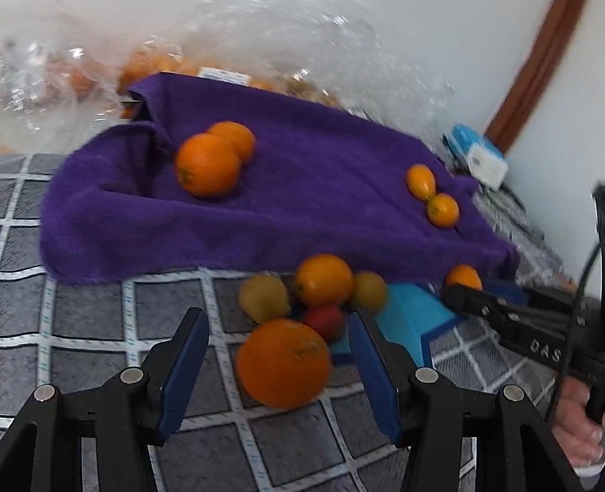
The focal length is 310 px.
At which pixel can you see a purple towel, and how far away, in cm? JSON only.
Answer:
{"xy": [284, 187], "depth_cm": 24.2}

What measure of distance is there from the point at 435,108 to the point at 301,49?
9.53 inches

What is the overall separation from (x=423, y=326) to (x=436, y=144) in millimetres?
387

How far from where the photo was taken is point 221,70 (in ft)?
1.01

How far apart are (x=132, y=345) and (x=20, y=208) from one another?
0.12 metres

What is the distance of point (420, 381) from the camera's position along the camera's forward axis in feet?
0.24

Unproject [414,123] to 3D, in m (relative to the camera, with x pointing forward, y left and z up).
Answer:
(0.470, -0.189, 0.201)

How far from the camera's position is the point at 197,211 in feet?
0.48

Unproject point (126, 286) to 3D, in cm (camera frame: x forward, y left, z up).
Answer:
(14.2, 9.0, -2.2)

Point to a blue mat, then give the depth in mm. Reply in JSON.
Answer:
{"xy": [416, 314], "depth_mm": 209}

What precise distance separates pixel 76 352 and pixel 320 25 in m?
0.45

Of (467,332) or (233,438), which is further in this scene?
(467,332)

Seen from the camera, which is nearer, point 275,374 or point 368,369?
point 368,369

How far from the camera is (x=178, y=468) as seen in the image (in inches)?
3.77

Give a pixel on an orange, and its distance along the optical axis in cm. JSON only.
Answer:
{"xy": [463, 277], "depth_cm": 21.8}

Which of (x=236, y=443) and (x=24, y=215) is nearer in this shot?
(x=236, y=443)

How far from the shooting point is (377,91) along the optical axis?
0.42 metres

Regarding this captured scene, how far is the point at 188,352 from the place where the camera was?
8.7 centimetres

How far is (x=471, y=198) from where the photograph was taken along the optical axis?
315 millimetres

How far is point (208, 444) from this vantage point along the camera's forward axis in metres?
0.11
